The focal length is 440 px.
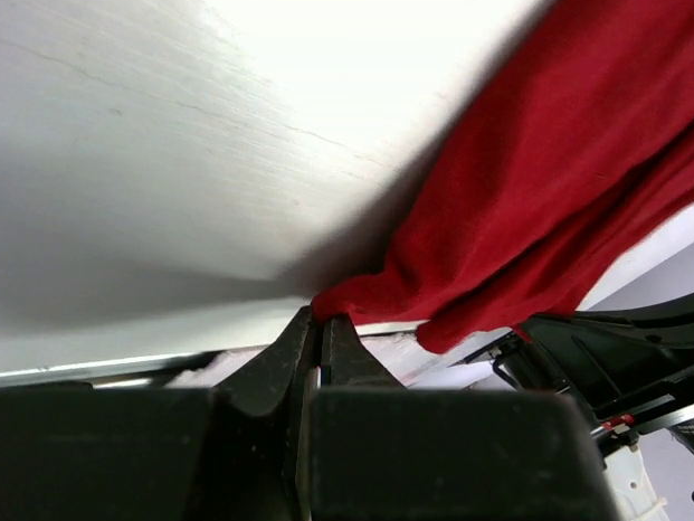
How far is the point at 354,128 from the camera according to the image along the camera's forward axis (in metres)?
0.096

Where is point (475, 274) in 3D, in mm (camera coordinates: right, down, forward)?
(52, 6, 179)

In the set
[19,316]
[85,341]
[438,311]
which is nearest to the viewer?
[19,316]

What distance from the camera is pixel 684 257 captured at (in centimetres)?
67.8

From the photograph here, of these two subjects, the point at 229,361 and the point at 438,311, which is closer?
the point at 229,361

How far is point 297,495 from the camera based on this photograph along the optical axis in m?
0.073

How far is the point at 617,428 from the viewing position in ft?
0.986

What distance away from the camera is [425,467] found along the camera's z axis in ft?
0.102

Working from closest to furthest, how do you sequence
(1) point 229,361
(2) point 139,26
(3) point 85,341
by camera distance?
(2) point 139,26 < (3) point 85,341 < (1) point 229,361

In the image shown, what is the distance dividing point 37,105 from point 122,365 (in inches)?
3.86

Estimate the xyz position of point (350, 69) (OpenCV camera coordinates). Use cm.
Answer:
(0.1, -3.6, 8.2)

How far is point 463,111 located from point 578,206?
0.327ft

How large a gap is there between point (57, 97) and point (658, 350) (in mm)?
338

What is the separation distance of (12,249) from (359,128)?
73mm

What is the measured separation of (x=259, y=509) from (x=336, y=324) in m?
0.063

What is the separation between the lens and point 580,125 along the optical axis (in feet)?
0.428

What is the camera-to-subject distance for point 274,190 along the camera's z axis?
10.1 cm

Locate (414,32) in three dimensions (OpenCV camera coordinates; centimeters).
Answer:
(1.3, -4.3, 8.2)

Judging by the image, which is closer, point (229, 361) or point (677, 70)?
point (677, 70)

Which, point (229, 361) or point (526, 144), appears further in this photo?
point (229, 361)

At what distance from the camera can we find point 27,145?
6.5 cm

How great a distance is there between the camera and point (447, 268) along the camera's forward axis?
5.33 inches

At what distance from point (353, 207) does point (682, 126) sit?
0.136 meters
